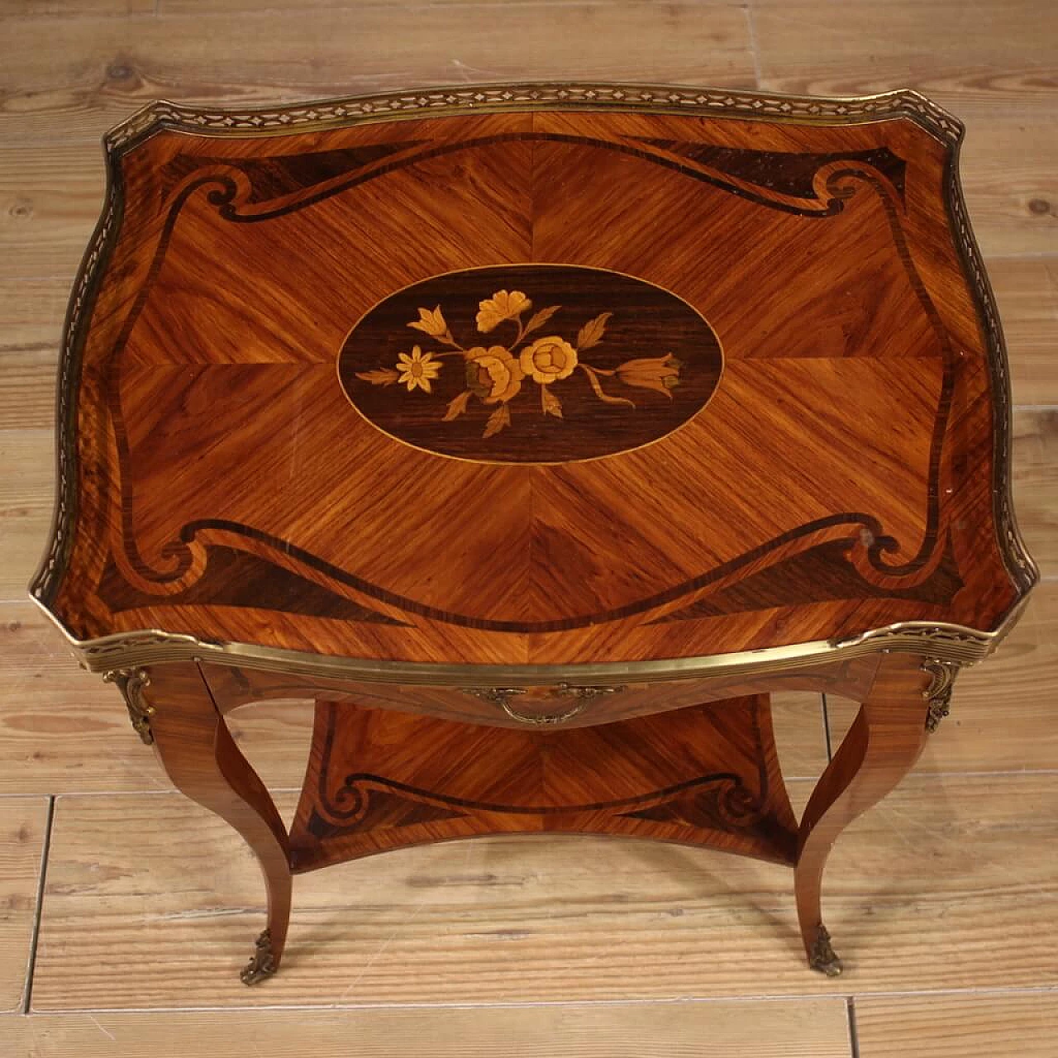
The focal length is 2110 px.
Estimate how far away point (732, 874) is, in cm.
168.6
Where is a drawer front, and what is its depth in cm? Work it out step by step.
Pixel: (536, 698)
Opposite edges: (212, 693), (864, 693)
Apparent size = 864 - 212 = 652 px
True size: about 40.4 cm
Depth = focal length * true size / apparent size = 2110 * 40.4 / 652 = 130.7 cm
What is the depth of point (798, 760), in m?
1.741
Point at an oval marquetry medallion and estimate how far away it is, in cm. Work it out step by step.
Pixel: (531, 363)
Opposite edges: (337, 366), (722, 359)
Apparent size = sqrt((722 - 337)^2 + (366 - 359)^2) = 385 px
True size: about 25.2 cm
Depth = focal length * true size / apparent size = 2110 * 25.2 / 385 = 138.1 cm
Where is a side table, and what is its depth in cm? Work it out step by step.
Pixel: (536, 461)
Opposite edges: (61, 469), (1002, 454)
Apparent size = sqrt((1002 - 61)^2 + (469 - 454)^2) = 941 px
True size: about 61.4 cm
Depth = focal length * true size / apparent size = 2110 * 61.4 / 941 = 137.7 cm
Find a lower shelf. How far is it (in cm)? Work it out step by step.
Pixel: (544, 780)
Opposite edges: (302, 788), (781, 775)
Apparent size = sqrt((781 - 302)^2 + (788 - 775)^2) = 479 px
True size: about 36.8 cm
Depth = focal length * true size / apparent size = 2110 * 36.8 / 479 = 162.1 cm
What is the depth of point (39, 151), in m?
2.123
